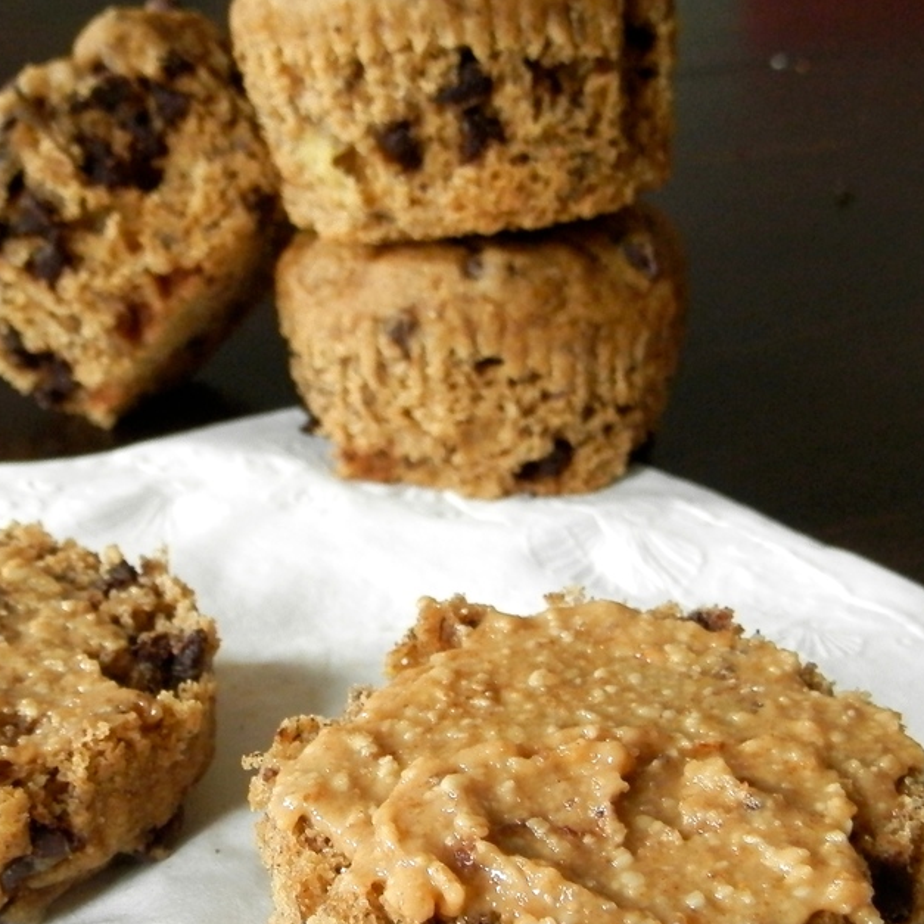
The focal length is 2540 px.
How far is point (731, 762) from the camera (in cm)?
25.8
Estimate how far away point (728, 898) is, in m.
0.245
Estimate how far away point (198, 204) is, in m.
0.371
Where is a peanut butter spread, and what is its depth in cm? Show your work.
Location: (604, 789)
Edges: (277, 775), (892, 802)
Size in the image = sqrt((892 - 277)**2 + (802 - 775)**2) = 616 px
Real size ~ 6.2 cm
Distance = focal length * real size / size in the image = 2540 * 6.2 / 616 = 25.6 cm
